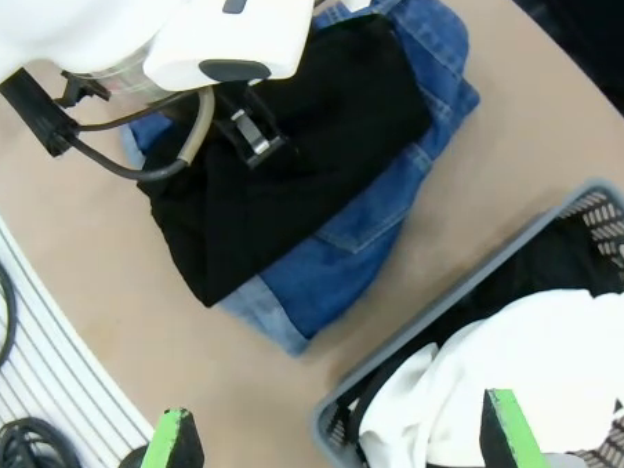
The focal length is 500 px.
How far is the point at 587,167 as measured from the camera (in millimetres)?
462

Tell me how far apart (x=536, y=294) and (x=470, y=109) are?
198 millimetres

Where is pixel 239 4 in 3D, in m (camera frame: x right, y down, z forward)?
(-0.035, -0.105, 0.213)

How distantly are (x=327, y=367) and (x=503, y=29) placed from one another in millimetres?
398

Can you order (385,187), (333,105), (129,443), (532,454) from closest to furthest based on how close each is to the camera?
(532,454)
(333,105)
(385,187)
(129,443)

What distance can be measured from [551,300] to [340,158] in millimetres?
204

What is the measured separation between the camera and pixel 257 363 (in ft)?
1.583

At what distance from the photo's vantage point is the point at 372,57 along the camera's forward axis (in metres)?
0.406

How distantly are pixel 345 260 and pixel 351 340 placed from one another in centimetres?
8.3

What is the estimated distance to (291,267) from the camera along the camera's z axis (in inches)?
17.78

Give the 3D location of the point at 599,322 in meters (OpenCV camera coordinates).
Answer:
(0.208, 0.061, 0.319)

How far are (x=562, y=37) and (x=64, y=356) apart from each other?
83.5cm

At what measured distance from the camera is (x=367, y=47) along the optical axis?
40.4 cm

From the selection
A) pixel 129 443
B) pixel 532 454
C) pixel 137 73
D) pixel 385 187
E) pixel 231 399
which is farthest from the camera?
pixel 129 443

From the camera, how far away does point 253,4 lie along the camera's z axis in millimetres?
215

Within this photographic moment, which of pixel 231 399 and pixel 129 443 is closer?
pixel 231 399

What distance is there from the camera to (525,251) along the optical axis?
1.296 feet

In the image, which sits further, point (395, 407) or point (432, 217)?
point (432, 217)

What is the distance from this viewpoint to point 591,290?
372 mm

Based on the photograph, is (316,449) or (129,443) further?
(129,443)

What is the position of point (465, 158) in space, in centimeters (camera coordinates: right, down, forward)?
(14.9, -7.7, 47.6)

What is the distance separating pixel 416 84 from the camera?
42.3cm

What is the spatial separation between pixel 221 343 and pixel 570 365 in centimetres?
32.5
